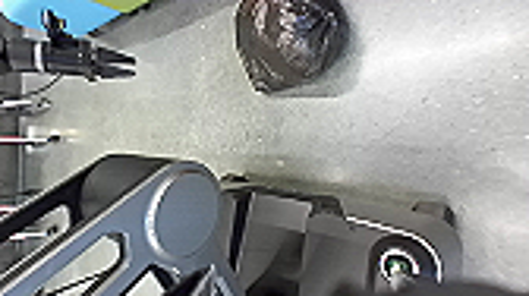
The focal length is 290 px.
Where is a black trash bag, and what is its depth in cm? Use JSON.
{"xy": [294, 29], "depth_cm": 69.0}
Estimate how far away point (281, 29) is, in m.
0.700
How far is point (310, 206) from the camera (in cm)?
61.5
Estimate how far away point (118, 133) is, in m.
1.546
